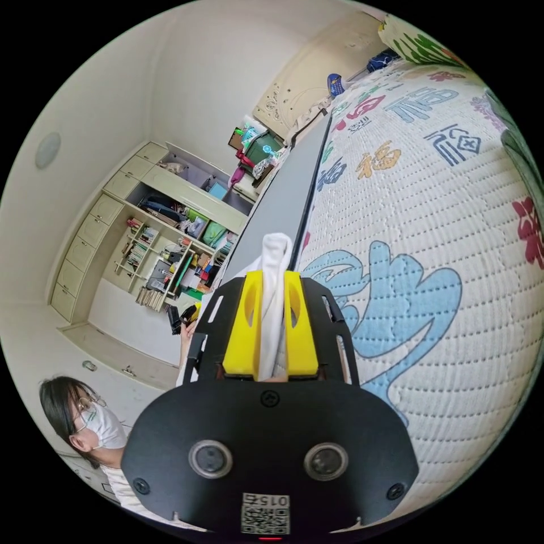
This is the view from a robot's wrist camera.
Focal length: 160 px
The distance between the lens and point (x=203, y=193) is 3061 mm.
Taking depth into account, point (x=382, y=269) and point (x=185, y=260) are 3477 mm apart.
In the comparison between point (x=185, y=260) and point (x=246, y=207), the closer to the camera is point (x=185, y=260).
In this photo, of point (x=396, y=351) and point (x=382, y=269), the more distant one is point (x=382, y=269).
